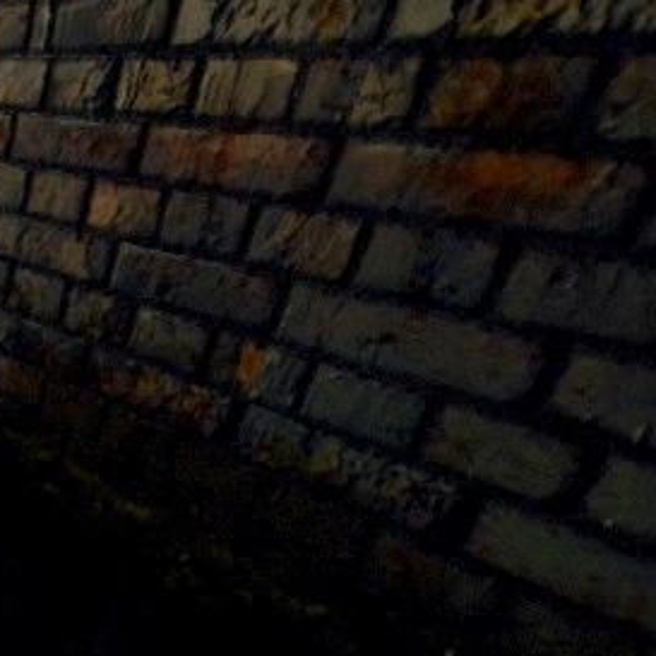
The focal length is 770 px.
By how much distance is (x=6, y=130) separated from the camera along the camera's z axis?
50.9 inches

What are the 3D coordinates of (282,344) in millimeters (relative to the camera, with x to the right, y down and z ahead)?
(-47, 14, 920)

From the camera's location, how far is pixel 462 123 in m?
0.67

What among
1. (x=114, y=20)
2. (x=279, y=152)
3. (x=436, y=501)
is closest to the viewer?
(x=436, y=501)

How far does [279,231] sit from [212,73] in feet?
0.68

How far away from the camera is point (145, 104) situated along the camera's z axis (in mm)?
1013

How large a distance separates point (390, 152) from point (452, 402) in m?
0.25

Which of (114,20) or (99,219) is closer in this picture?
(114,20)

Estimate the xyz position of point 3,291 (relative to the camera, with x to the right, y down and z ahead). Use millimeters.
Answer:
(-528, -73, 1408)

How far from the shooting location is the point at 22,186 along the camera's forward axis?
1.29 metres

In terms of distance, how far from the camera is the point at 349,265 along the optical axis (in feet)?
2.67

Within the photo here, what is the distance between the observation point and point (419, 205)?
73 centimetres

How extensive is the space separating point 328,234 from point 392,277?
10 centimetres

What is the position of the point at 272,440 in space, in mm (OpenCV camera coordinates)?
(-58, 128, 970)

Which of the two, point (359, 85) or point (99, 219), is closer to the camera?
point (359, 85)

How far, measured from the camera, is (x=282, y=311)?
0.91m

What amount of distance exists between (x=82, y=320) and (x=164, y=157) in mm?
340

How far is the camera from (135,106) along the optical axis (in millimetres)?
1029

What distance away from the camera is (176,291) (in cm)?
105

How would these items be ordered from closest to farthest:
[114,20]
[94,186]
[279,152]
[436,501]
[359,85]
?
[359,85]
[436,501]
[279,152]
[114,20]
[94,186]

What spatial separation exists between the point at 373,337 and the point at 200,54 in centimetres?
40

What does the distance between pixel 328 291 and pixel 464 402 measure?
0.20m
